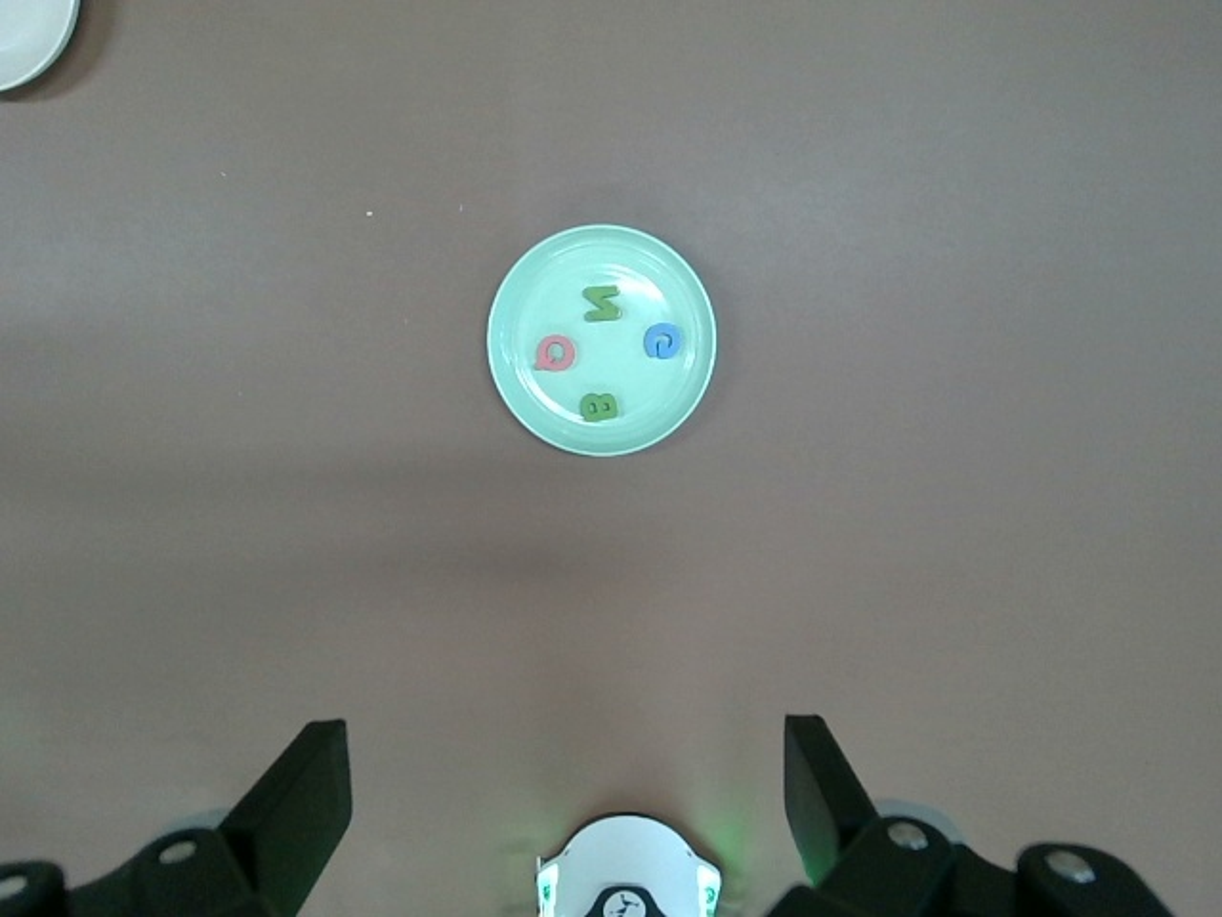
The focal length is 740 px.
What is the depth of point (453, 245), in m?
0.652
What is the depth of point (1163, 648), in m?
0.696
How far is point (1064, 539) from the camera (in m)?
0.680
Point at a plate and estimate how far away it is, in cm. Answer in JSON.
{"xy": [600, 323], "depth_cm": 65.6}
